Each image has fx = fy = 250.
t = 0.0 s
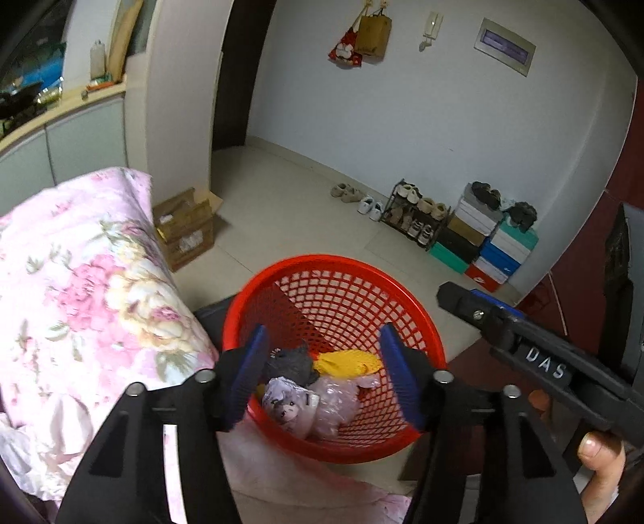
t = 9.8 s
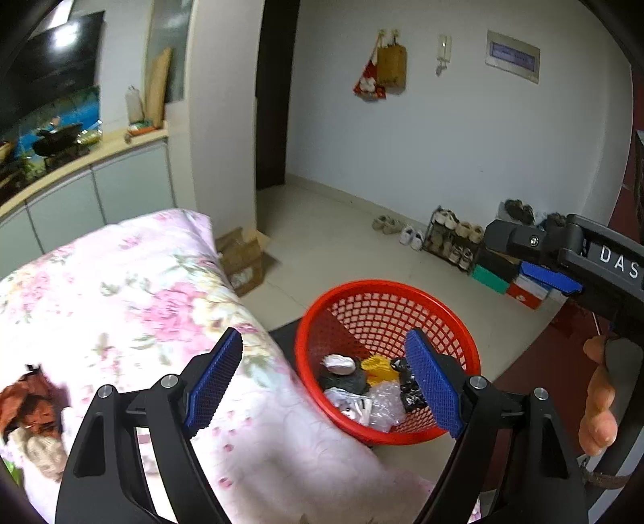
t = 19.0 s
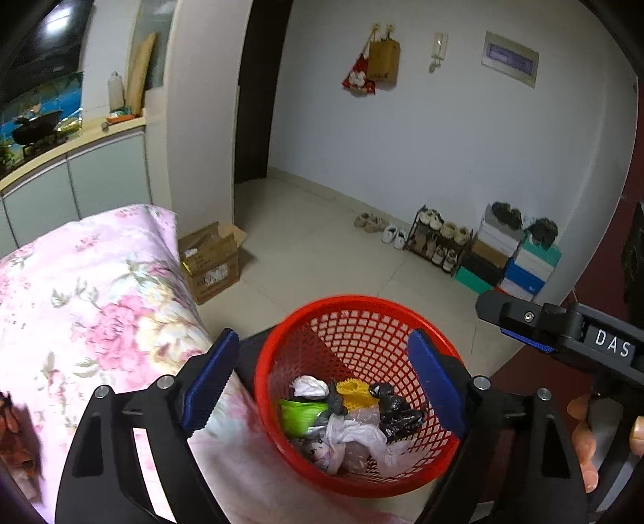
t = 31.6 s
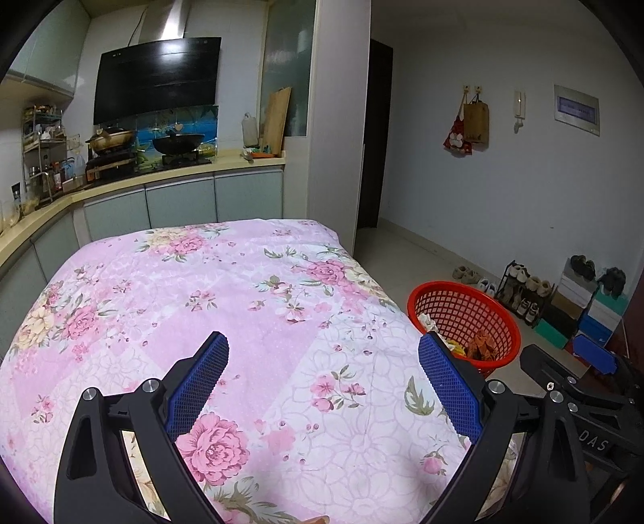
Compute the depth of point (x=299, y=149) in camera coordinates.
1110 mm.
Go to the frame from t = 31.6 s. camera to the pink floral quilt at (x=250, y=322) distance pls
290 mm.
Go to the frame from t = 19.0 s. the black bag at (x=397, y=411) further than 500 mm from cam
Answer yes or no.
No.
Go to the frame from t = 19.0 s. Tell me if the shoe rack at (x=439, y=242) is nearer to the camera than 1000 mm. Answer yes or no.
No.
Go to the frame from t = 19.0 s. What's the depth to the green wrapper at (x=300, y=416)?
221 mm.
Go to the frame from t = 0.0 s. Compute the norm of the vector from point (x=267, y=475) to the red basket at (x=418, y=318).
213 mm.
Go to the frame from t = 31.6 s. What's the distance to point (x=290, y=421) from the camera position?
181 mm.
